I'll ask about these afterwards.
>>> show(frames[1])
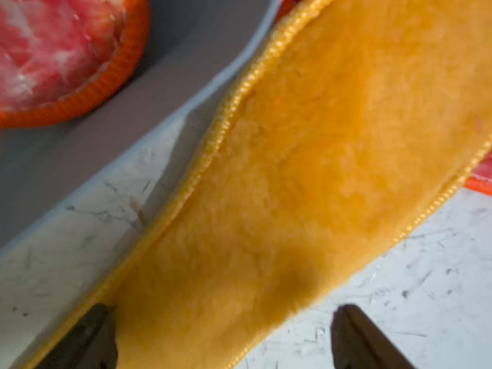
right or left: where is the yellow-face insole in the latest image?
right
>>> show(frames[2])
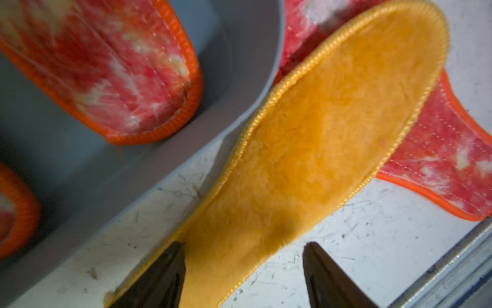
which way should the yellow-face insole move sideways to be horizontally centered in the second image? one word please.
left
